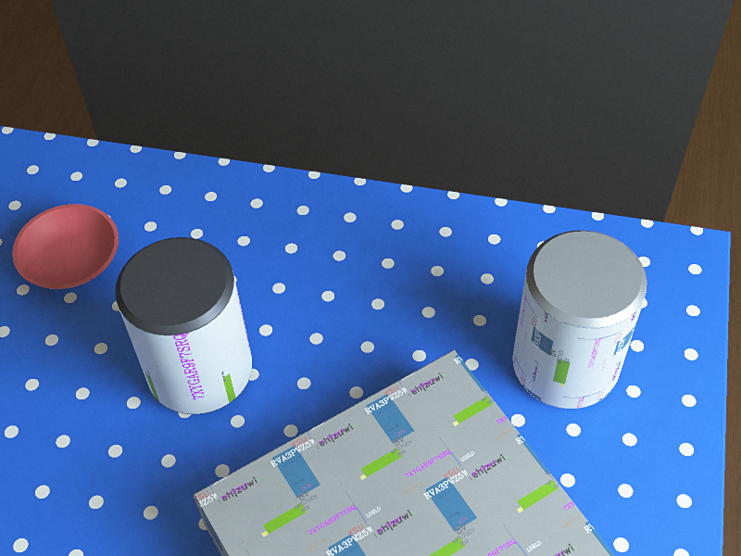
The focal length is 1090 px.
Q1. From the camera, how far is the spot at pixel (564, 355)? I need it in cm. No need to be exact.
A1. 69

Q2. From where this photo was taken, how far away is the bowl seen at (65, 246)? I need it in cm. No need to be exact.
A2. 83

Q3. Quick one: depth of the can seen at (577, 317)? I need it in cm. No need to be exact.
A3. 65

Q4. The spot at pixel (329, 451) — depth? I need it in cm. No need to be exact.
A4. 68

